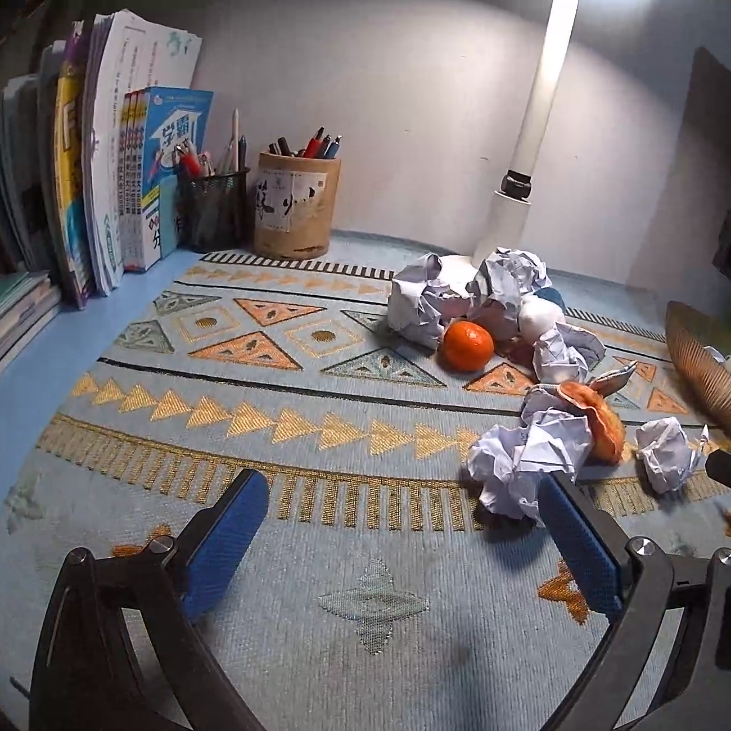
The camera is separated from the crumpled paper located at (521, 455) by 14.8 cm.
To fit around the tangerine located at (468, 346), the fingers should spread 4.0 cm.
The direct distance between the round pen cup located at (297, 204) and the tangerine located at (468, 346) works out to 24.0 cm.
